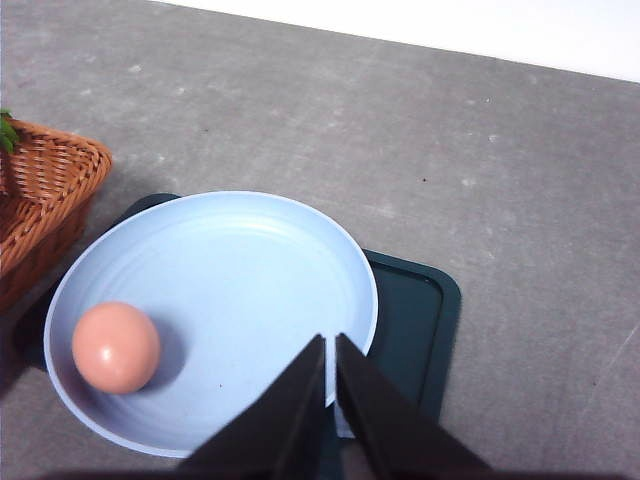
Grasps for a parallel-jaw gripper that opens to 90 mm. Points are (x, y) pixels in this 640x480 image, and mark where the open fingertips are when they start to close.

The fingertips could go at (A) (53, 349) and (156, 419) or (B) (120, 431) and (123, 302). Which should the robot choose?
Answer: B

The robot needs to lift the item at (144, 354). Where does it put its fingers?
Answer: [[69, 380], [175, 335]]

